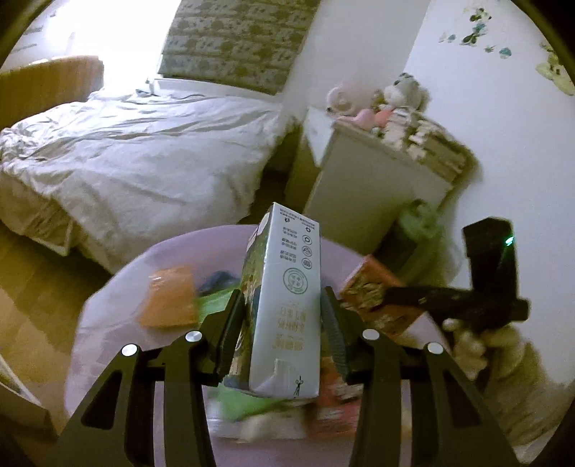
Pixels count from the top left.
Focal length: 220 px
relative depth the white nightstand located at (377, 179) wrt the round lilac table located at (119, 315): 561 mm
straight-line distance the white nightstand located at (377, 179) to the round lilac table located at (119, 315): 834 mm
the bed located at (136, 155) camera distance: 583 mm
the pale blue-white drink carton located at (287, 298) depth (from camera): 109 mm
the orange packet located at (169, 298) depth estimate: 219 mm
3D distance between the pale blue-white drink carton located at (287, 298) and the bed located at (136, 155): 752 mm
dist the orange packet located at (169, 298) to pixel (212, 397): 119 mm
